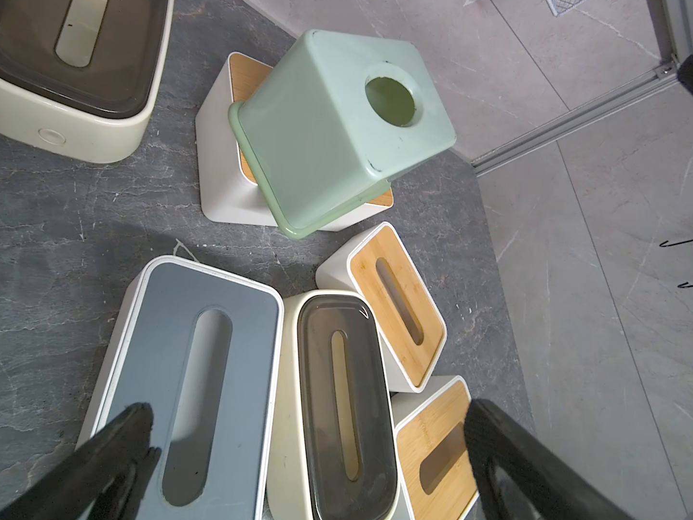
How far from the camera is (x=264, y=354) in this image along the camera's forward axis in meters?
0.274

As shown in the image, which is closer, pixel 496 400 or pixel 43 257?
pixel 43 257

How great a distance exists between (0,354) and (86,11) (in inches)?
9.76

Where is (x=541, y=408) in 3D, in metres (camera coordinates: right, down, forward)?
(0.430, 0.308, 0.802)

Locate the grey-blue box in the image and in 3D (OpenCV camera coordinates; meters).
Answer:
(195, 389), at (-0.111, 0.088, 0.231)

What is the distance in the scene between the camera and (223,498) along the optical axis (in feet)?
0.745

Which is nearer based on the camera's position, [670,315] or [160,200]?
[160,200]

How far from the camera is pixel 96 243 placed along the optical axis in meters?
0.250

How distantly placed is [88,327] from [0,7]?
214 millimetres

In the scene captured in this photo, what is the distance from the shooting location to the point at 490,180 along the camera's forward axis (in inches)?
37.66

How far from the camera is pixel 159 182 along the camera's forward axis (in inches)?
11.83

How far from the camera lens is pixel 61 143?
0.221 metres

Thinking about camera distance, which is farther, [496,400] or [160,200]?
[496,400]

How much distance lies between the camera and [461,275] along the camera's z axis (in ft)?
2.280

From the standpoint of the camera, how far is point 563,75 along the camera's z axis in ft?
2.316

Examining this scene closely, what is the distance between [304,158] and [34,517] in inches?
8.52

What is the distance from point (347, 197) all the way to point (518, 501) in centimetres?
18.5

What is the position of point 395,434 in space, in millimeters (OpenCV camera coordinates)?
(48, 168, 355)
